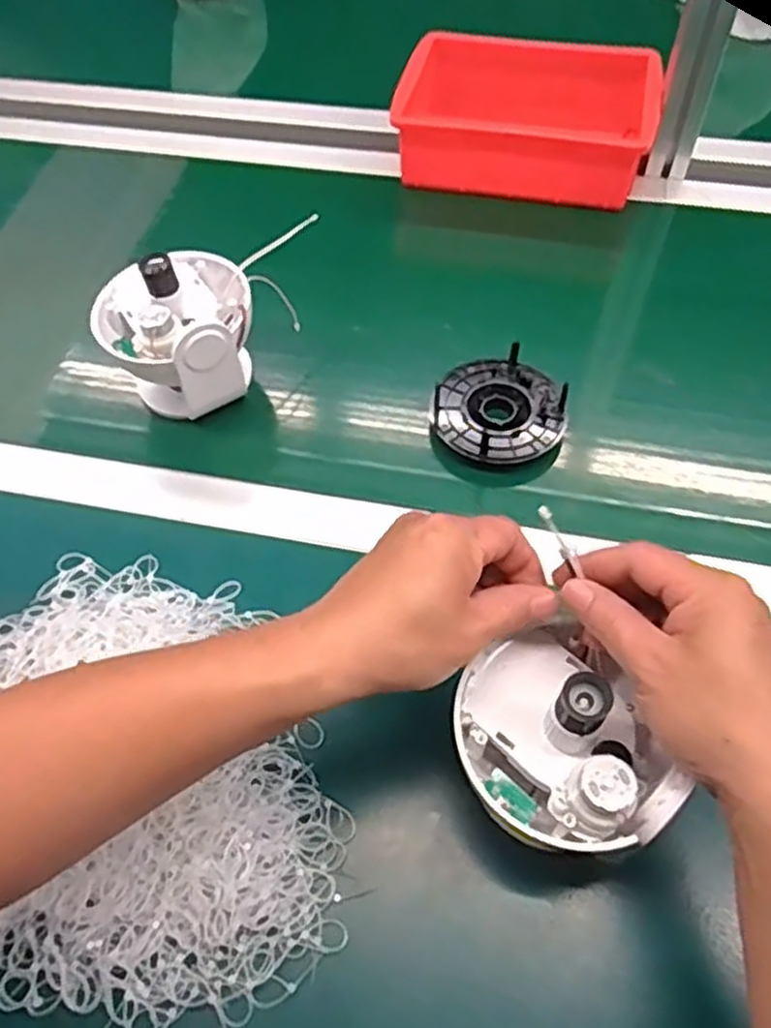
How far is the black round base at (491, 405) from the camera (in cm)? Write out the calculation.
Edge pixels: (431, 405), (566, 405)
Real span: about 10.5 cm
Span in pixels = 566 - 431 = 135 px
Focal length: about 760 px
Depth = focal length * real span / span in pixels = 760 * 10.5 / 135 = 59.1 cm
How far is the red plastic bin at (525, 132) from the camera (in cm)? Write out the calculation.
Edge pixels: (391, 102), (656, 132)
Real span: about 26.8 cm
Span in pixels = sqrt((656 - 391)^2 + (132 - 102)^2) = 267 px
Depth = focal length * real span / span in pixels = 760 * 26.8 / 267 = 76.3 cm
